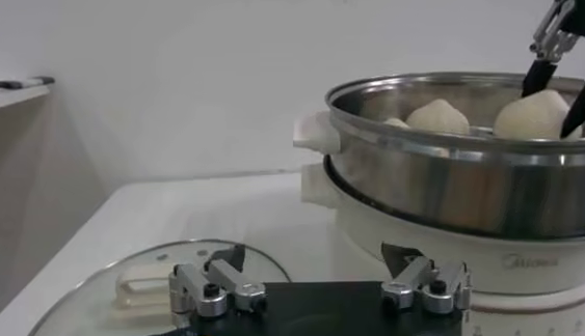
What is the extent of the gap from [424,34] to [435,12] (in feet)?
0.133

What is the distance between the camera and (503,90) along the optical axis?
0.431m

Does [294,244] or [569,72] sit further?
[569,72]

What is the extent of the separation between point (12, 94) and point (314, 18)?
1.710 feet

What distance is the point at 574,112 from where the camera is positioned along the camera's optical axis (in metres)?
0.321

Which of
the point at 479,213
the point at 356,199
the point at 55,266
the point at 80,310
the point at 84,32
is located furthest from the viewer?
the point at 84,32

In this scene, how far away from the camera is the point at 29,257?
783mm

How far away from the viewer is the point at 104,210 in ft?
2.050

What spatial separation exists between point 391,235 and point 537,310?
12.2 cm

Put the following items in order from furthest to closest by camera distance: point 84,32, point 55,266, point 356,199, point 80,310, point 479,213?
point 84,32
point 55,266
point 80,310
point 356,199
point 479,213

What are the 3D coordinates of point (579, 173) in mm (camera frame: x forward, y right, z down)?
(218, 184, 4)

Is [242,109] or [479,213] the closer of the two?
[479,213]

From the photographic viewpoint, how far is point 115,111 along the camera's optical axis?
670 mm

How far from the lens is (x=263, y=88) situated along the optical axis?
0.667 metres

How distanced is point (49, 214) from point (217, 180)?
0.387m

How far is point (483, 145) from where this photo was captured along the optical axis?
0.733ft

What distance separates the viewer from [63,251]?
1.682 feet

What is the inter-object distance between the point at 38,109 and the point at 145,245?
38.4 centimetres

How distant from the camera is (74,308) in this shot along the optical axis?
0.401 m

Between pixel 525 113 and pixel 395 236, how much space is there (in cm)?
20.5

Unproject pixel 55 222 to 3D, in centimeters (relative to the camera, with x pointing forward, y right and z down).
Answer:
(75.4, -52.6, 12.1)

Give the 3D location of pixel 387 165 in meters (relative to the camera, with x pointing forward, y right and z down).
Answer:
(0.268, 0.074, -0.002)

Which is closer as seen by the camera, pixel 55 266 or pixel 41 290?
pixel 41 290
